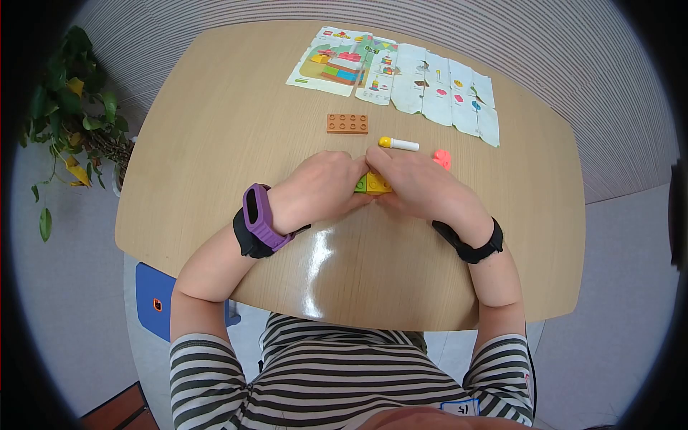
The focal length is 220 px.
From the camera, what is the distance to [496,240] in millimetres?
204

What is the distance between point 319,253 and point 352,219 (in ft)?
0.218

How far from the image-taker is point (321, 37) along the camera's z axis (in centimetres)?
34.5

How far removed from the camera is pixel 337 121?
12.31 inches

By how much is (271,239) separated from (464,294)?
305mm

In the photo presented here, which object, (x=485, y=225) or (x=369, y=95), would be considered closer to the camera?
(x=485, y=225)

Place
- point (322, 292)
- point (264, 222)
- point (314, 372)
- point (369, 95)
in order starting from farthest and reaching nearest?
point (369, 95) → point (322, 292) → point (314, 372) → point (264, 222)

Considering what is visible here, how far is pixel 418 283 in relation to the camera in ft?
1.010

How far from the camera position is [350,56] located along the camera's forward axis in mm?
343

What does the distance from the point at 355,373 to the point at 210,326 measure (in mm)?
181

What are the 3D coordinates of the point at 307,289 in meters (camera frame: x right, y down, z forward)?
(-0.057, 0.104, 0.296)

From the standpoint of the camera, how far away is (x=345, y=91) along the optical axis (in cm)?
33.1

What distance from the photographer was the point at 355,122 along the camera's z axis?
1.037 ft

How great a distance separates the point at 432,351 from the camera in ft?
3.223

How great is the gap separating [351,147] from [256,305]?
0.277 meters

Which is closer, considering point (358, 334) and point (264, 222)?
point (264, 222)

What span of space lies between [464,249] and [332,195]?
0.164 metres

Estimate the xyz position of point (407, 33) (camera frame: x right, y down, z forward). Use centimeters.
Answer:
(13.5, -41.1, 35.6)

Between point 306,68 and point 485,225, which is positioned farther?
point 306,68

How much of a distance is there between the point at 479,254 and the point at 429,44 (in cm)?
46.0

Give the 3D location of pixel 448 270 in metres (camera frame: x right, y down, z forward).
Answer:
(0.156, 0.084, 0.312)

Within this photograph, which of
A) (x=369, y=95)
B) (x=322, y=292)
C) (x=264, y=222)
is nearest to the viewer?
(x=264, y=222)

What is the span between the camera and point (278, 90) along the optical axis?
0.327 m
